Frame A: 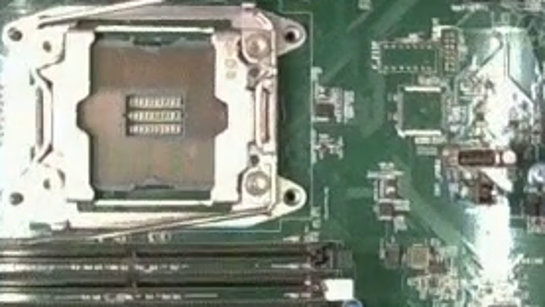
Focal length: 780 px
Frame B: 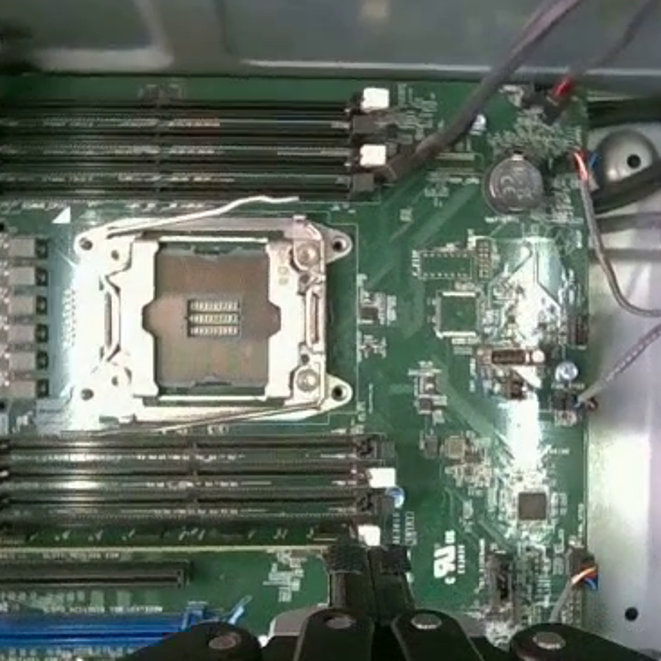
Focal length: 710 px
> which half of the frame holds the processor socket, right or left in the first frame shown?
Left.
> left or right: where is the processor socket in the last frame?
Left.
